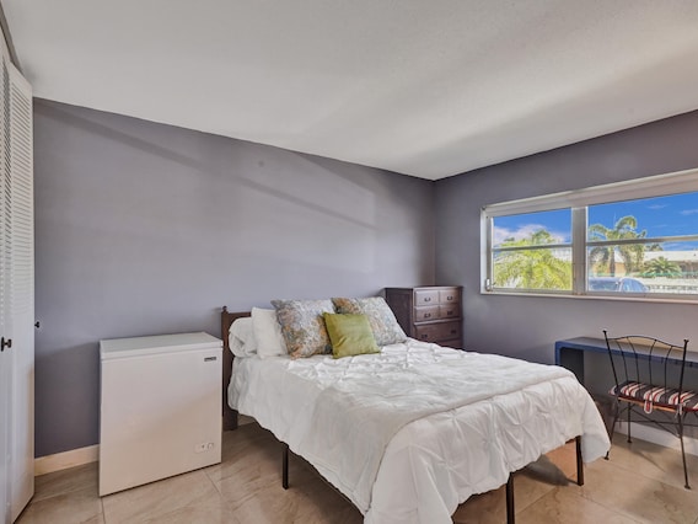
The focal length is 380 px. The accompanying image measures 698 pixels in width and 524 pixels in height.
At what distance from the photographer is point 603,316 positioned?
3192 millimetres

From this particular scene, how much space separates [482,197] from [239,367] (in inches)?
119

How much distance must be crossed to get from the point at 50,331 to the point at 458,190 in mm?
3982

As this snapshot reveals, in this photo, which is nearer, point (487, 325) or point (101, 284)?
point (101, 284)

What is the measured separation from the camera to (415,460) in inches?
59.4

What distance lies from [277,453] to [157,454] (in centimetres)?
79

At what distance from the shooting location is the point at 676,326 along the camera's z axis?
2804mm

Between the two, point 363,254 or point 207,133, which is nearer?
point 207,133

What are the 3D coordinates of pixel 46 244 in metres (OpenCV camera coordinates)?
(-1.97, -0.12, 2.49)

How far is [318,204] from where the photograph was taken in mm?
3728

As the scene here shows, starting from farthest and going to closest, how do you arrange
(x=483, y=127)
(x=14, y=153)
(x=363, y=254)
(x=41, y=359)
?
1. (x=363, y=254)
2. (x=483, y=127)
3. (x=41, y=359)
4. (x=14, y=153)

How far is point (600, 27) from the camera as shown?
178 cm

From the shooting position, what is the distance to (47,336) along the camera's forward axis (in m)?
2.49

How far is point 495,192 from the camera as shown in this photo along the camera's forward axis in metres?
4.04

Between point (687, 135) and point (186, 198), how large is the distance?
376 cm

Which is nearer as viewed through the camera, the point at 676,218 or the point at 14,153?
the point at 14,153

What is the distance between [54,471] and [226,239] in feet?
6.32

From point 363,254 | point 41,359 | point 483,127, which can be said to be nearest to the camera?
point 41,359

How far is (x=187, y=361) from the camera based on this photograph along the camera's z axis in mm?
2459

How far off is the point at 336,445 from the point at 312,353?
1.04 metres

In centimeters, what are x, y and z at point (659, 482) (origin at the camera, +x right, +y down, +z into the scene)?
(189, 134, 233)

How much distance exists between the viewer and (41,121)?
8.20 feet

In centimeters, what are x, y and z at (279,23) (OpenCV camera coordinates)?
(-32, -110, 176)
